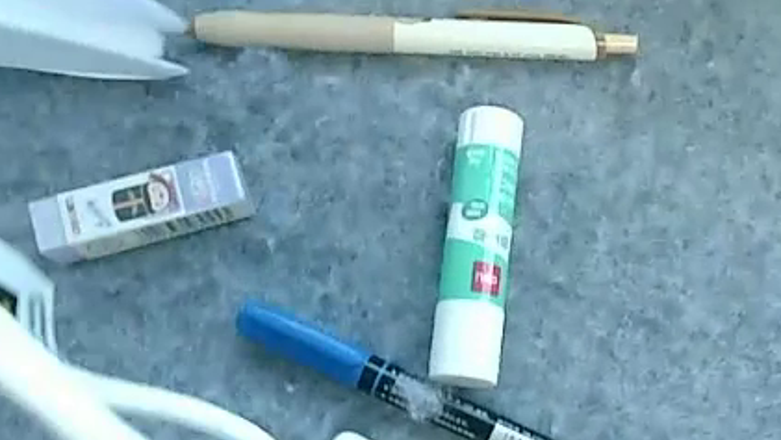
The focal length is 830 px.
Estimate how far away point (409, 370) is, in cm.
24.8
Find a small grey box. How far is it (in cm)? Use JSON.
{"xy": [140, 205], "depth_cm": 24.2}
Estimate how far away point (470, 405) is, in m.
0.237
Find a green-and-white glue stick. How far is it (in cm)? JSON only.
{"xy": [479, 244], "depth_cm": 23.9}
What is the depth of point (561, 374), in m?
0.249
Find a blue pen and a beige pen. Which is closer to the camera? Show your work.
Blue pen: pixel (462, 420), depth ~ 23.6 cm
Beige pen: pixel (409, 32), depth ~ 26.5 cm
Compare the depths: 23.6 < 26.5
Answer: blue pen
